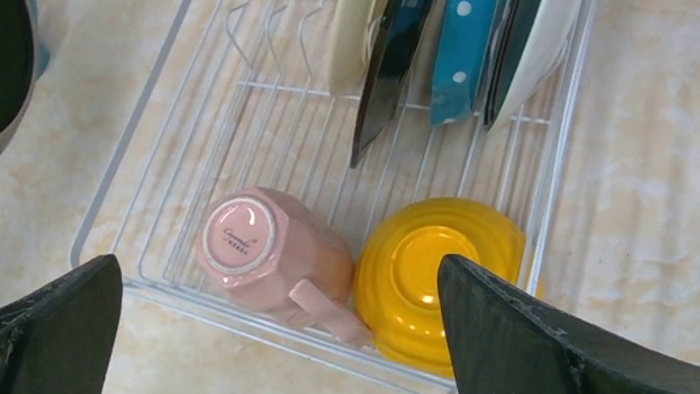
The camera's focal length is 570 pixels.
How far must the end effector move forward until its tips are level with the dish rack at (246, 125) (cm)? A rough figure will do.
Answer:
31 cm.
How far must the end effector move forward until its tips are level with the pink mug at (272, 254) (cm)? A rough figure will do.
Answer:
10 cm.
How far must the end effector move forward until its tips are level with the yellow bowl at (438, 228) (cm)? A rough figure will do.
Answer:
13 cm.
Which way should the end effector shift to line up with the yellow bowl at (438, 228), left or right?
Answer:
Right.
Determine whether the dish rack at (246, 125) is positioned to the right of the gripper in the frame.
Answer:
No.
